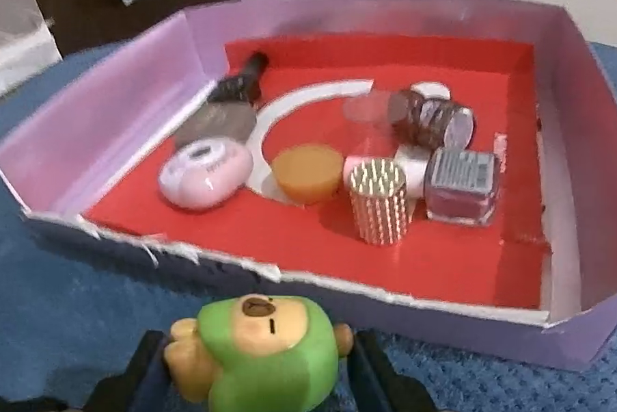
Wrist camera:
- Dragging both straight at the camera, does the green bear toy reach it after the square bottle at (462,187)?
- No.
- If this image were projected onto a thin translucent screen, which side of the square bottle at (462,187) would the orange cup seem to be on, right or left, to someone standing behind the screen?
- Right.
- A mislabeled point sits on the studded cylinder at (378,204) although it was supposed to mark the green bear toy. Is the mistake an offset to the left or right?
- Right.
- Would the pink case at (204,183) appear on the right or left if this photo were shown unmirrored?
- Left.
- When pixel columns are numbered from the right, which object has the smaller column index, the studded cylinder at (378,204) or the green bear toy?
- The studded cylinder.
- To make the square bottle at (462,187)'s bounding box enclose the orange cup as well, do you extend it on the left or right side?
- Left.
